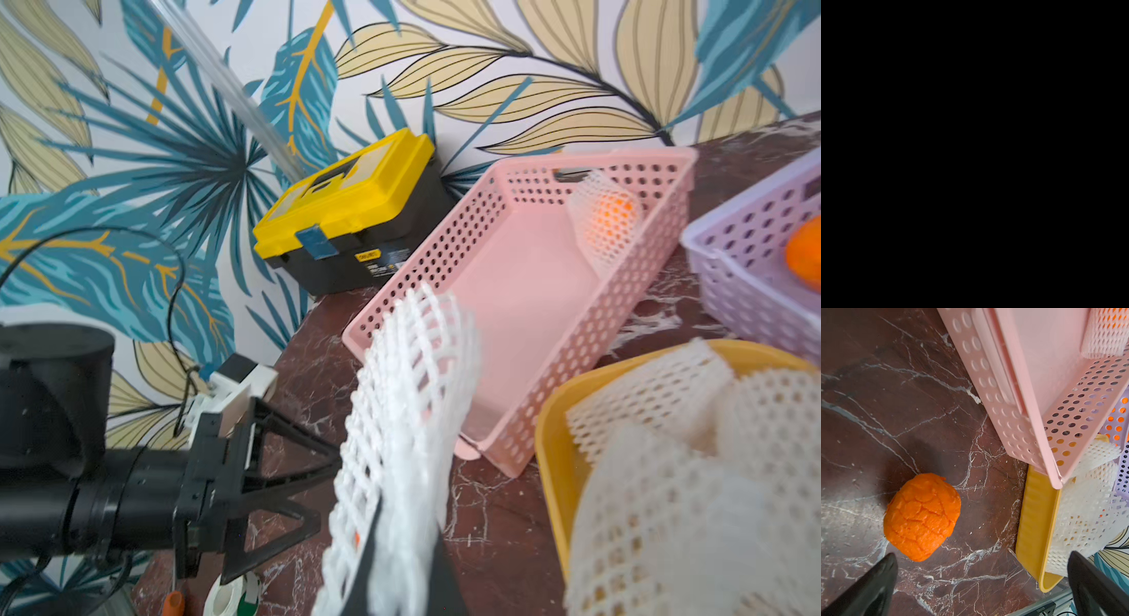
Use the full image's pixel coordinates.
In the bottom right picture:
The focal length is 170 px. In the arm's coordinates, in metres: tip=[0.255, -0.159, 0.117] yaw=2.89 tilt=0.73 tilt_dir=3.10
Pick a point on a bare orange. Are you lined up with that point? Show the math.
Bare orange: pixel (923, 516)
Spot straight below the gripper: (941, 518)
Error right in the image ≈ -0.011 m
Error up in the image ≈ 0.004 m
Image right, in the arm's axes = (cos(yaw), sin(yaw)) = (cos(2.89), sin(2.89)) = (-0.969, 0.249)
Image up, in the arm's axes = (-sin(yaw), cos(yaw)) = (-0.249, -0.969)
Move = error right × image right + error up × image up = -0.011 × (-0.969, 0.249) + 0.004 × (-0.249, -0.969) = (0.010, -0.007) m
Target = tip + move = (0.255, -0.159) + (0.010, -0.007) = (0.265, -0.166) m
Distance to move = √(0.010² + (-0.007)²) = 0.012 m
Lined up (within 0.02 m)? 0.012 < 0.02, so yes
